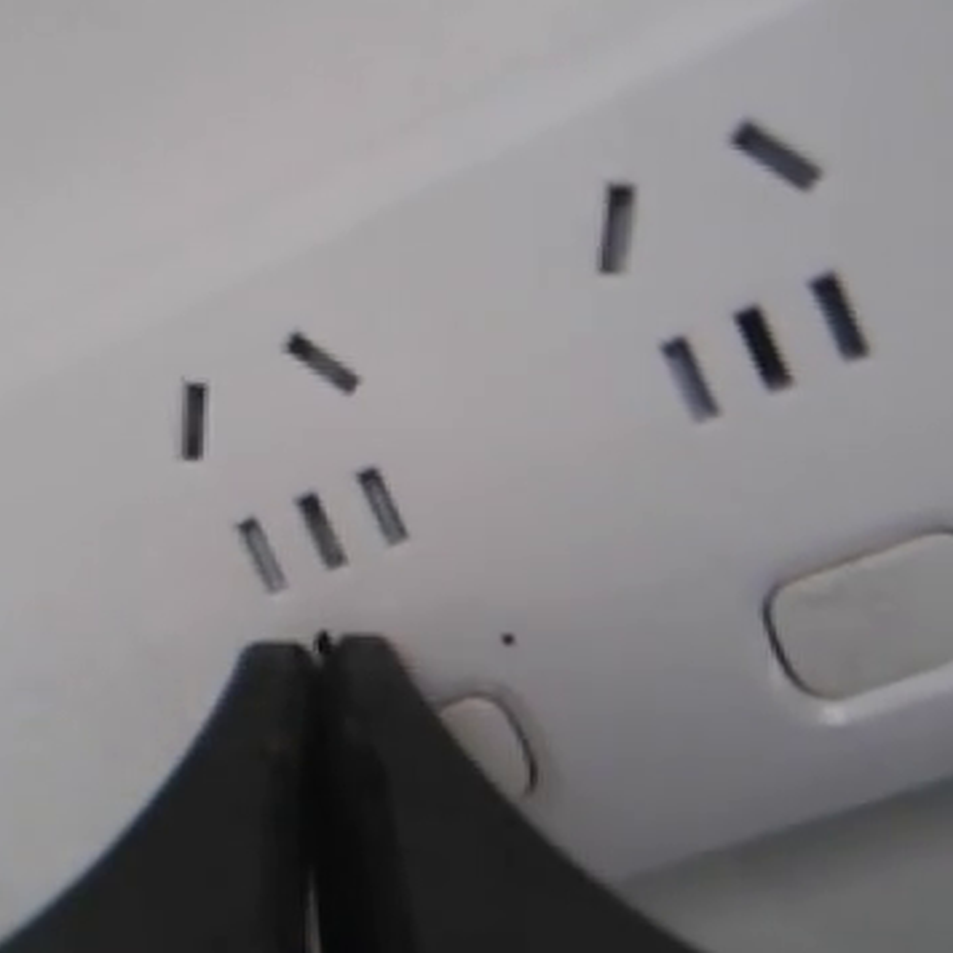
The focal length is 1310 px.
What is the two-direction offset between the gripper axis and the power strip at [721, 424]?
3.4 cm right, 3.4 cm up
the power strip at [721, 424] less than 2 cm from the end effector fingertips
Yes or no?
no
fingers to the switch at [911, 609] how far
5.3 cm
